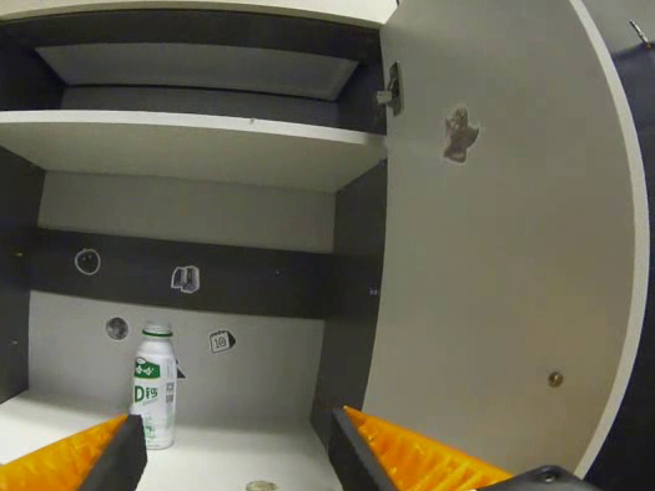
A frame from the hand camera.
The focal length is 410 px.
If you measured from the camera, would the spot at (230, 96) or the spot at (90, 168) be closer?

the spot at (90, 168)

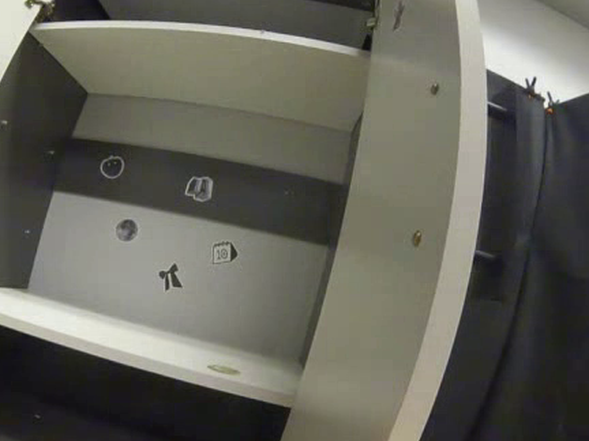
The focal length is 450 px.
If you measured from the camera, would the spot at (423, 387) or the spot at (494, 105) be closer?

the spot at (423, 387)

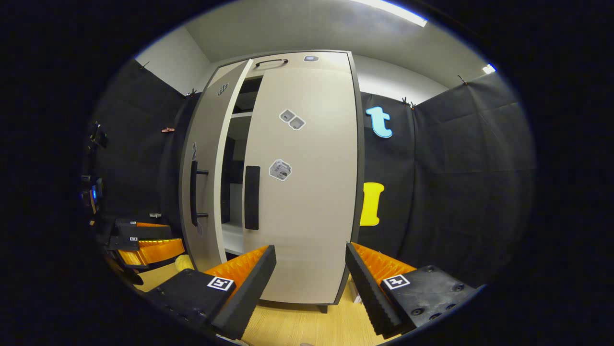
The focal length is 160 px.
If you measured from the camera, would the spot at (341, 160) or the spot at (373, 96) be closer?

the spot at (341, 160)

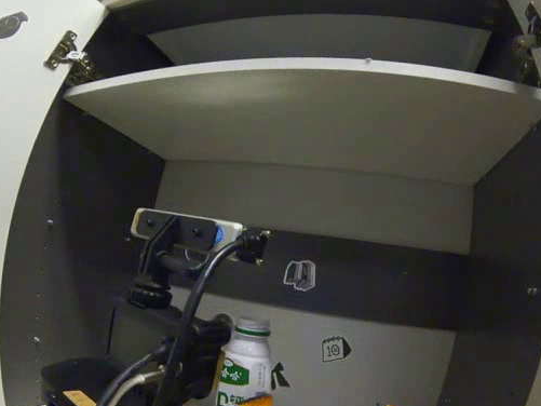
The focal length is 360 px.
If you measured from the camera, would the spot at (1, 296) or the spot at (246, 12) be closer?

the spot at (1, 296)

